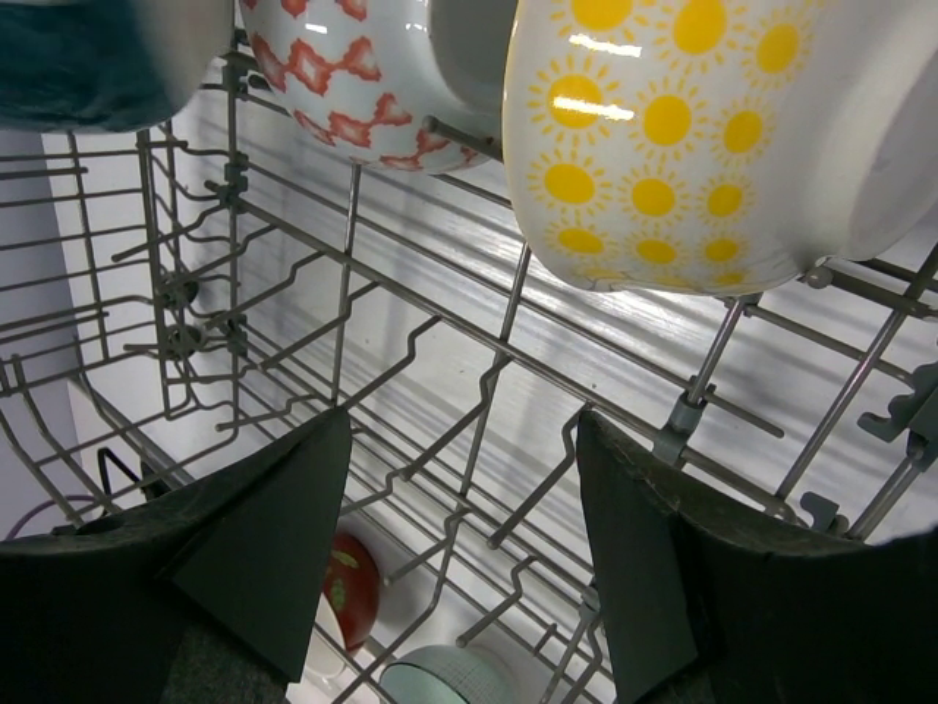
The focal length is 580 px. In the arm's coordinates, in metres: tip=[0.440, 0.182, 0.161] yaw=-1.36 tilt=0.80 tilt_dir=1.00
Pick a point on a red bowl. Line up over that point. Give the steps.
Red bowl: pixel (353, 580)
Going straight down, the gripper lands at: (657, 306)
Offset right in the image: about -0.201 m
Offset up in the image: about -0.240 m
Image right, in the arm's axes = (cos(yaw), sin(yaw)) = (cos(-1.36), sin(-1.36)) = (0.209, -0.978)
Image up, in the arm's axes = (-sin(yaw), cos(yaw)) = (0.978, 0.209)
Move = offset right * image right + offset up * image up = -0.201 * (0.209, -0.978) + (-0.240) * (0.978, 0.209) = (-0.277, 0.146) m
New position = tip + move = (0.440, 0.182) + (-0.277, 0.146) = (0.163, 0.328) m
Length of the move = sqrt((-0.277)^2 + 0.146^2) = 0.313 m
Lined up already (within 0.02 m)? 0.313 >= 0.02, so no
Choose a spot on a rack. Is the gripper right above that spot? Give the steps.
Rack: pixel (252, 294)
Going straight down, the gripper lands at: (657, 306)
Offset right in the image: about -0.302 m
Offset up in the image: about -0.039 m (measured in the arm's xy plane; from this camera angle, the point appears above the landing spot)
Image right, in the arm's axes = (cos(yaw), sin(yaw)) = (cos(-1.36), sin(-1.36)) = (0.209, -0.978)
Image up, in the arm's axes = (-sin(yaw), cos(yaw)) = (0.978, 0.209)
Move = offset right * image right + offset up * image up = -0.302 * (0.209, -0.978) + (-0.039) * (0.978, 0.209) = (-0.101, 0.287) m
New position = tip + move = (0.440, 0.182) + (-0.101, 0.287) = (0.339, 0.469) m
Length of the move = sqrt((-0.101)^2 + 0.287^2) = 0.304 m
Lined up (within 0.02 m)? 0.304 >= 0.02, so no
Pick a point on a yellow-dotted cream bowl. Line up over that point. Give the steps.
Yellow-dotted cream bowl: pixel (708, 147)
Going straight down, the gripper lands at: (657, 306)
Offset right in the image: about 0.054 m
Offset up in the image: about 0.066 m
Image right, in the arm's axes = (cos(yaw), sin(yaw)) = (cos(-1.36), sin(-1.36)) = (0.209, -0.978)
Image up, in the arm's axes = (-sin(yaw), cos(yaw)) = (0.978, 0.209)
Move = offset right * image right + offset up * image up = 0.054 * (0.209, -0.978) + 0.066 * (0.978, 0.209) = (0.076, -0.039) m
New position = tip + move = (0.440, 0.182) + (0.076, -0.039) = (0.516, 0.143) m
Length of the move = sqrt(0.076^2 + (-0.039)^2) = 0.085 m
Lined up already (within 0.02 m)? 0.085 >= 0.02, so no
